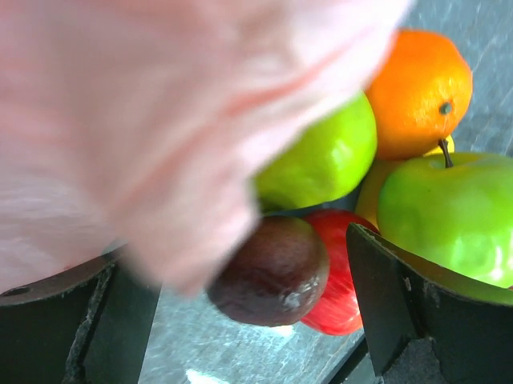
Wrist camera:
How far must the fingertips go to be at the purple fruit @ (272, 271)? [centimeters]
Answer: 2 centimetres.
